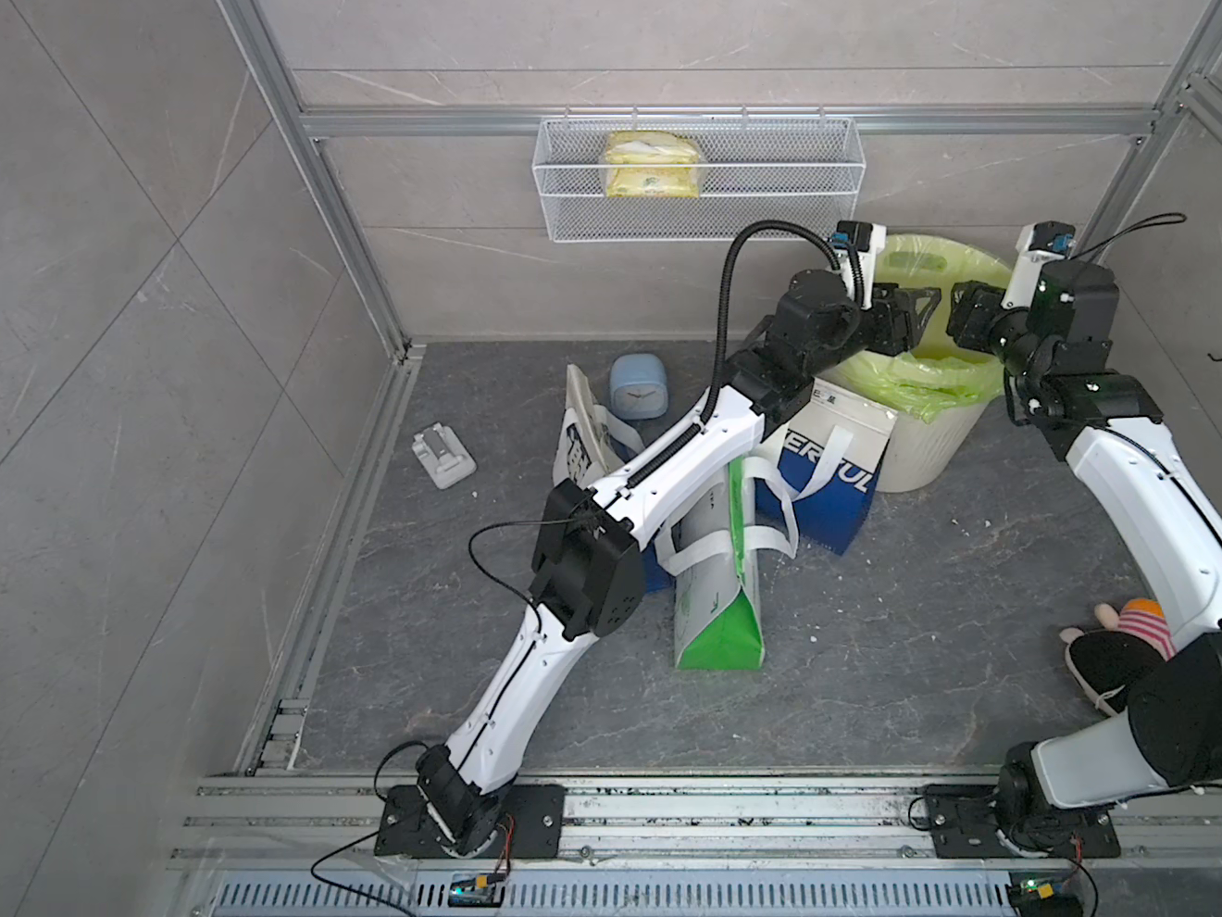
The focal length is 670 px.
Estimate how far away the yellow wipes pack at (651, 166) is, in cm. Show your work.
Edges: (605, 166), (697, 166)
Physical size ≈ 12.1 cm
Size in pixels = 697 - 605 = 92 px
Distance from the camera = focal length × physical size / size in pixels = 670 × 12.1 / 92 = 88.1 cm
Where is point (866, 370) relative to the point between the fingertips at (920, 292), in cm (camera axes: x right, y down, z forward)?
-5.4, 9.0, 3.6
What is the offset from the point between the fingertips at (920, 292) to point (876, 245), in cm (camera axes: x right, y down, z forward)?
-7.5, -3.7, -7.8
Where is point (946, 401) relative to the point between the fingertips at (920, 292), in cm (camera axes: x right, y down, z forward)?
3.6, 12.9, 1.5
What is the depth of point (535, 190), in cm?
89.0
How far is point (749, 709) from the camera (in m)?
0.831
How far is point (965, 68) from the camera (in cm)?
89.3
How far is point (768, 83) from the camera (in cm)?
91.0
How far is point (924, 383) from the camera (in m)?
0.798
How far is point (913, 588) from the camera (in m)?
0.933
